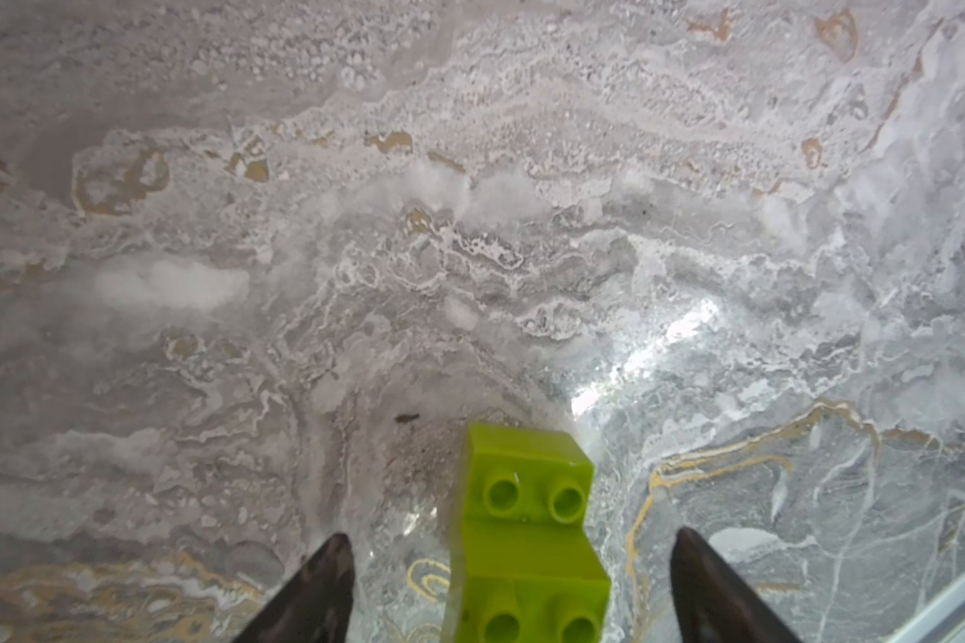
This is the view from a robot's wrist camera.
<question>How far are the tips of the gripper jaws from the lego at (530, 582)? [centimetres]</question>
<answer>0.7 cm.</answer>
